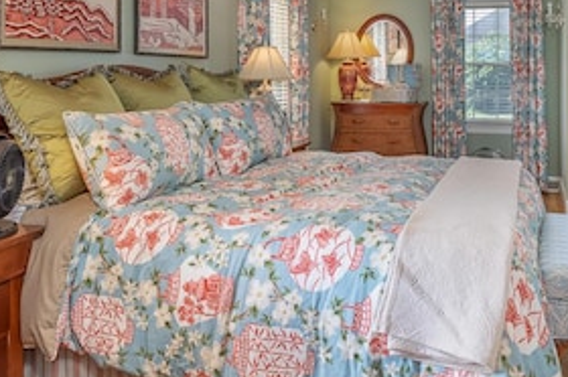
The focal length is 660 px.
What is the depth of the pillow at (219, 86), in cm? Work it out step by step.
Edges: (185, 83), (247, 91)
Actual size: about 38.1 cm
Size in the image = sqrt((247 - 185)^2 + (91 - 83)^2) = 63 px
Distance from the camera = focal length * actual size / size in the image = 660 * 38.1 / 63 = 399.1 cm
